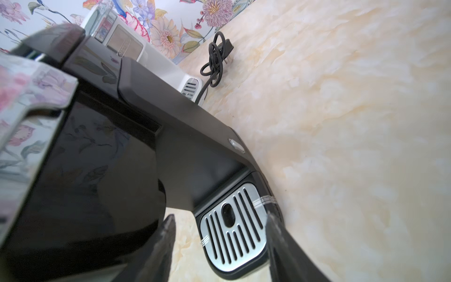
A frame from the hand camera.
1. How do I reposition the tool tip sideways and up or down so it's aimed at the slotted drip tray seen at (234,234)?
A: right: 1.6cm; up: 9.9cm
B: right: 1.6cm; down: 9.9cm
B: right: 1.6cm; down: 9.9cm
